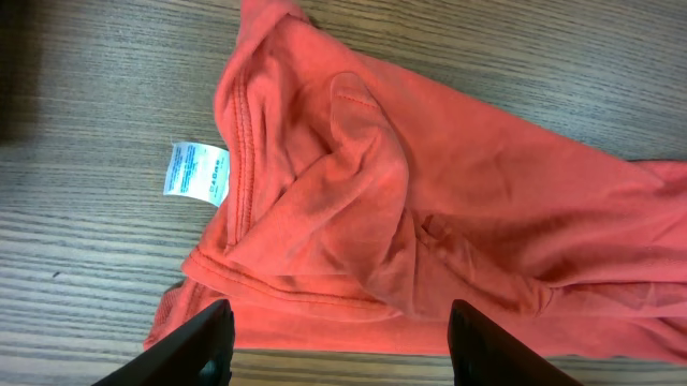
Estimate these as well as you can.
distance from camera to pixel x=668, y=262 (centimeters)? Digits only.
25.9
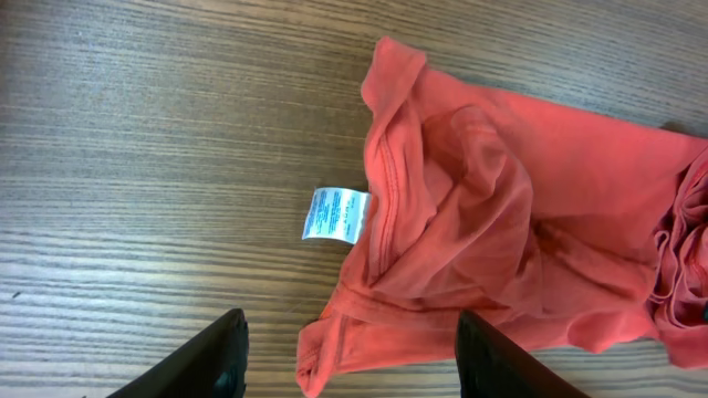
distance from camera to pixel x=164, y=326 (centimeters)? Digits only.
22.2
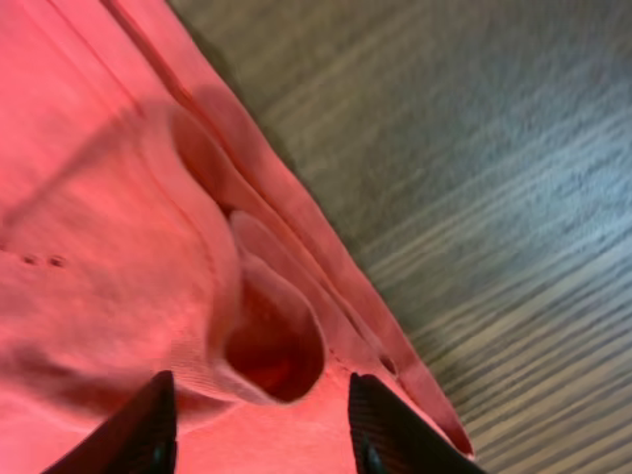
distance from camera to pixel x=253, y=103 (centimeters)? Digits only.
10.5
